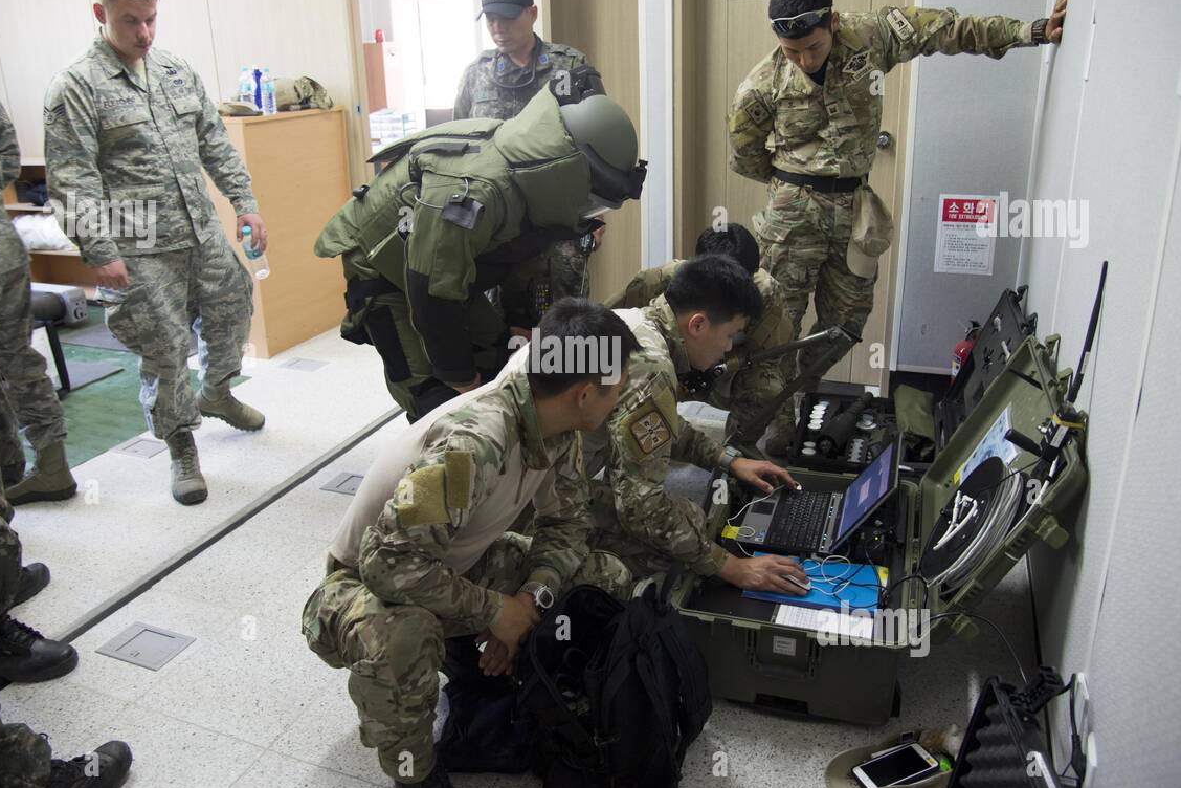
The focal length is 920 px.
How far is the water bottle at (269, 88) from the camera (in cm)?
437.1
